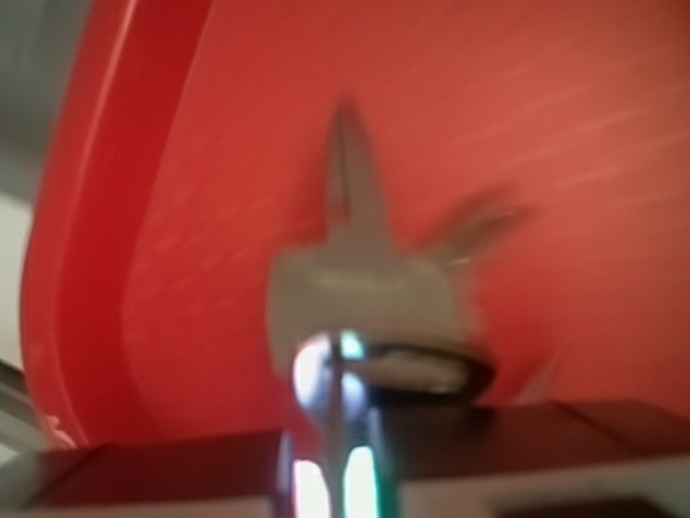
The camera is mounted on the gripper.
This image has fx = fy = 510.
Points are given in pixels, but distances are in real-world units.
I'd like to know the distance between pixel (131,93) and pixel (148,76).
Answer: roughly 0.005 meters
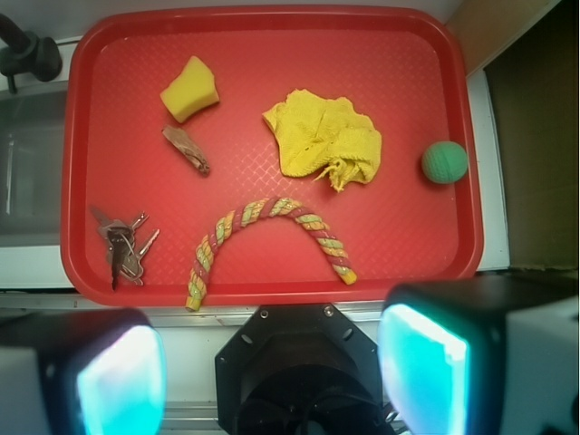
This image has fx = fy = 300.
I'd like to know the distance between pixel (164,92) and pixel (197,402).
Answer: roughly 0.286 meters
